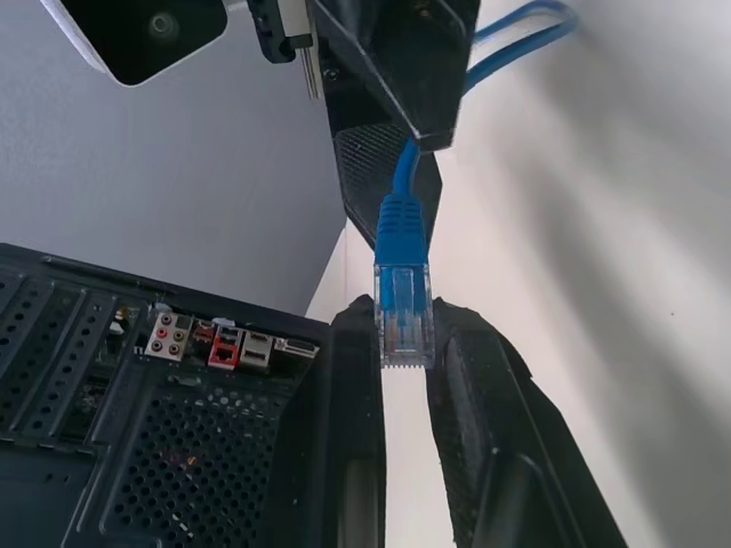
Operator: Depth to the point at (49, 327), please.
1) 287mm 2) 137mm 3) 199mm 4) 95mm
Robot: 1
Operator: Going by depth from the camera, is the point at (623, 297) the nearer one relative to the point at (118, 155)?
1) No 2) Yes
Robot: 2
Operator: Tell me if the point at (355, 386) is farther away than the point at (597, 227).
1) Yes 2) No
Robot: 2
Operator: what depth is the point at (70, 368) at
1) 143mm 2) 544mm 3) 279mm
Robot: 3
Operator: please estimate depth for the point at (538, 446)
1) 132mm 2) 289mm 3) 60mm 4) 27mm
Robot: 3
